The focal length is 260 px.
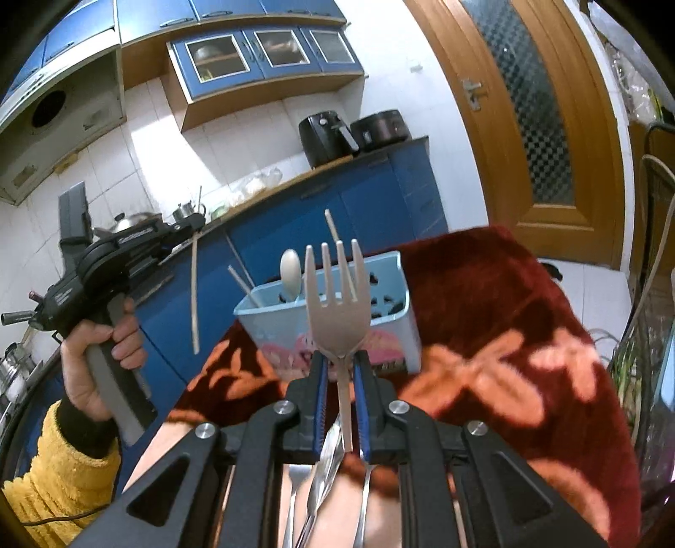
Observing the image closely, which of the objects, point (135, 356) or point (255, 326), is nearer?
point (135, 356)

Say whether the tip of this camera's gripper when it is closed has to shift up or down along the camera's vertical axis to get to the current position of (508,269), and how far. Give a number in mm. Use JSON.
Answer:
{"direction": "up", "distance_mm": 68}

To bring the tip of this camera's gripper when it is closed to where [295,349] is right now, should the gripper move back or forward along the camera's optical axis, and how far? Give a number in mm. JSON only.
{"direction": "forward", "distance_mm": 143}

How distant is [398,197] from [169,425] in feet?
4.09

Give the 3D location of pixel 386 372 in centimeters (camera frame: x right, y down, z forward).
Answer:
(5.1, 8.5, 26.3)

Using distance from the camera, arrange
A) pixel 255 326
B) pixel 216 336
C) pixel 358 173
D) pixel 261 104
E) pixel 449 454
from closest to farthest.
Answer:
1. pixel 449 454
2. pixel 255 326
3. pixel 216 336
4. pixel 358 173
5. pixel 261 104

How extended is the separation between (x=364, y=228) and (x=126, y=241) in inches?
39.54

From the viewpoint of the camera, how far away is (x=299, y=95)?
1239mm

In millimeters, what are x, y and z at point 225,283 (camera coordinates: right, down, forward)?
(-346, -30, 747)

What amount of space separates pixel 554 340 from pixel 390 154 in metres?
1.17

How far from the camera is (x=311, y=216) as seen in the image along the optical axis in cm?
90.6

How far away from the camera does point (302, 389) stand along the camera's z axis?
0.09 metres

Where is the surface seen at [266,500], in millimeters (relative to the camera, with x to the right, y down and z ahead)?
(-17, 48, 44)

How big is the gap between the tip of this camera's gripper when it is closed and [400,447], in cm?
6.6

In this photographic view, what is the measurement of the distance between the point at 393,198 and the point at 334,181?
36.2 cm

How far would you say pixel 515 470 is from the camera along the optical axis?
46mm

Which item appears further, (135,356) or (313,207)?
(313,207)

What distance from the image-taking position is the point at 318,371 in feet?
0.34

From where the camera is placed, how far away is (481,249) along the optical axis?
1.231 ft

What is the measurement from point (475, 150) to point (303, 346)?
138.5 cm

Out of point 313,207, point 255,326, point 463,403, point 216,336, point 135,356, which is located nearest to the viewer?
point 135,356

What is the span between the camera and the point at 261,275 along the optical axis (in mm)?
822

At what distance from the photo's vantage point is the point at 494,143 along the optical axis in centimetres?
98.2

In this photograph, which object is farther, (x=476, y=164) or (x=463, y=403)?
(x=476, y=164)

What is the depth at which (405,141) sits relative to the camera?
116.3cm

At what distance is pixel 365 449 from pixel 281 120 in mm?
1598

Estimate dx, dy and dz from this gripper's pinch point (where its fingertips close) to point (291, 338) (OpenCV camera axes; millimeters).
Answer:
(-50, 11, 136)
